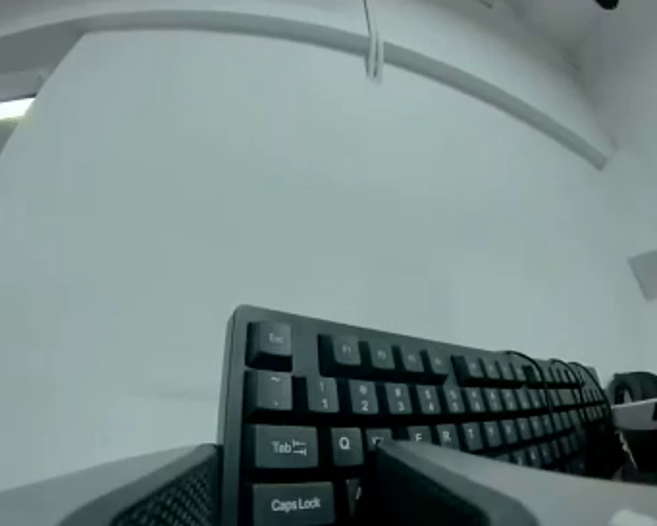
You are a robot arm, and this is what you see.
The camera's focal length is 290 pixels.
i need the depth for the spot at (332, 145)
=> I'd say 73.7 cm.
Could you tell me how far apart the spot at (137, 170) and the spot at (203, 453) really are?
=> Roughly 71.1 cm.
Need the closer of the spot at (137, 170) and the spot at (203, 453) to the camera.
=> The spot at (203, 453), it seems.
